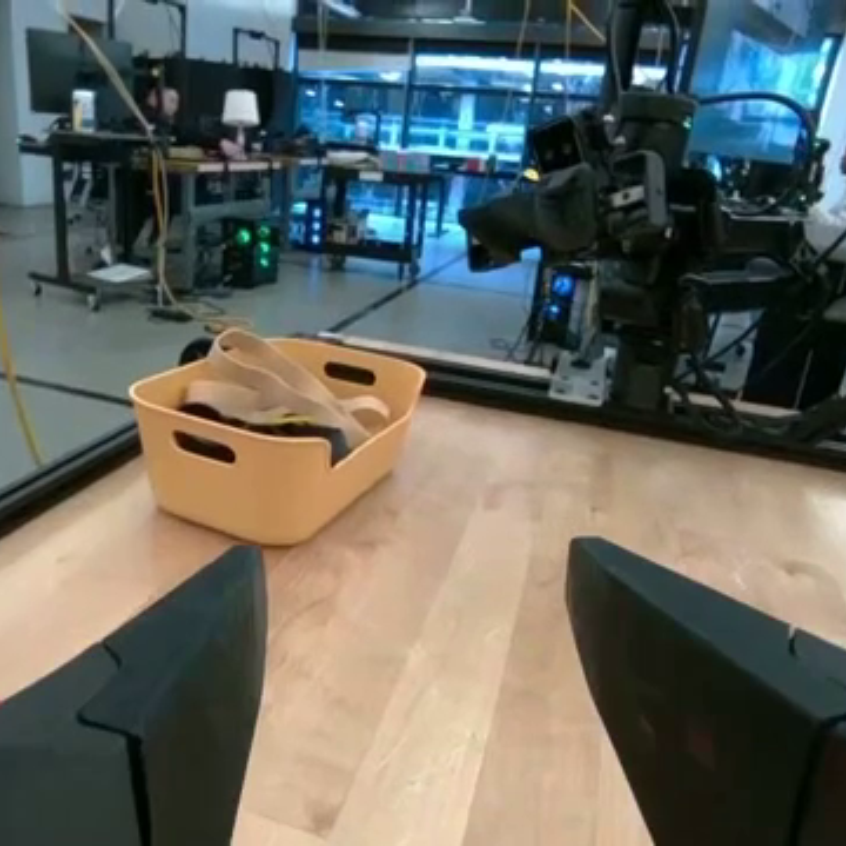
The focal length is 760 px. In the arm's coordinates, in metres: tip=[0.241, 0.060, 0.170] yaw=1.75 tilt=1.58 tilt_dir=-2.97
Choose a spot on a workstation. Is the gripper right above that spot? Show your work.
Workstation: at (344, 553)
Where the gripper would land: below the image
Error right in the image ≈ 0.006 m
Error up in the image ≈ 0.314 m
Image right, in the arm's axes = (cos(yaw), sin(yaw)) = (cos(1.75), sin(1.75)) = (-0.178, 0.984)
Image up, in the arm's axes = (-sin(yaw), cos(yaw)) = (-0.984, -0.178)
Move = error right · image right + error up · image up = 0.006 · (-0.178, 0.984) + 0.314 · (-0.984, -0.178) = (-0.310, -0.050) m
Goal = tip + move = (0.241, 0.060) + (-0.310, -0.050) = (-0.069, 0.010) m
Length of the move = √((-0.310)² + (-0.050)²) = 0.314 m
Lined up (within 0.02 m)? 0.314 ≥ 0.02, so no
